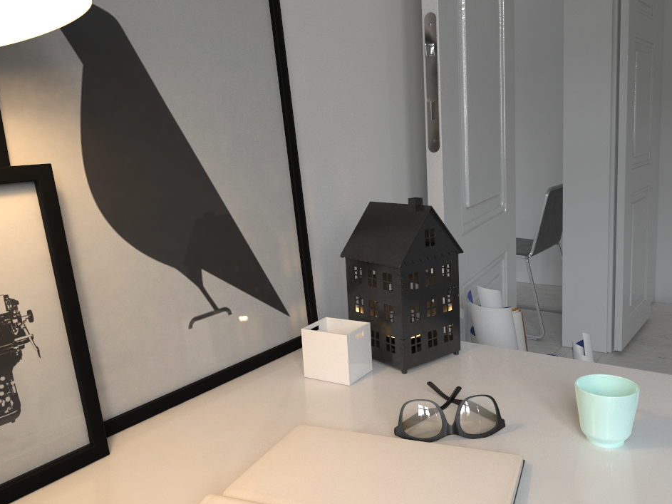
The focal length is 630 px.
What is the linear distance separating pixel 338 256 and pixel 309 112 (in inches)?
11.5

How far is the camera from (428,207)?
90cm

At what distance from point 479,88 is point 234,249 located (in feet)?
2.74

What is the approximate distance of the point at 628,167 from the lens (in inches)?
116

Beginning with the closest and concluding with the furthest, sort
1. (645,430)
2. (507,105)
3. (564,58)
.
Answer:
(645,430) < (507,105) < (564,58)

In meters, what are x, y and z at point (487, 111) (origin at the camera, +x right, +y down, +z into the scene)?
(0.38, -0.35, 1.57)

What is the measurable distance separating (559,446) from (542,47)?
403 centimetres

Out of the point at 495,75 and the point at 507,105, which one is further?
the point at 507,105

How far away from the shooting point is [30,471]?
25.9 inches

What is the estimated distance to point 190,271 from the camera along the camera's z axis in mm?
879

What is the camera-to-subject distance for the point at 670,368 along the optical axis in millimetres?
2876

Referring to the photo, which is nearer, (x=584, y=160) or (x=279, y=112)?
(x=279, y=112)

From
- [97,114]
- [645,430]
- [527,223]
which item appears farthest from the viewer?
[527,223]

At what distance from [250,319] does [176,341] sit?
141 mm

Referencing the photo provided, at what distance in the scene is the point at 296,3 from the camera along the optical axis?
113 cm

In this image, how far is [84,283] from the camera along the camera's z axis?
0.75 m

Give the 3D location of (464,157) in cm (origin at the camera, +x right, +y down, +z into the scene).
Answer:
(29, -22, 143)

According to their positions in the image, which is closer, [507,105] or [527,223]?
[507,105]

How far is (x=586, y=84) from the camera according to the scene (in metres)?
2.94

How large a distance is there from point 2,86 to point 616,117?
2806 mm

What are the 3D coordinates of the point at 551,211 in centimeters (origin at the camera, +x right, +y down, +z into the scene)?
(114, -22, 336)

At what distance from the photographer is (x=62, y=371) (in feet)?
2.27

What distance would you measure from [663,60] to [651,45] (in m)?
0.65
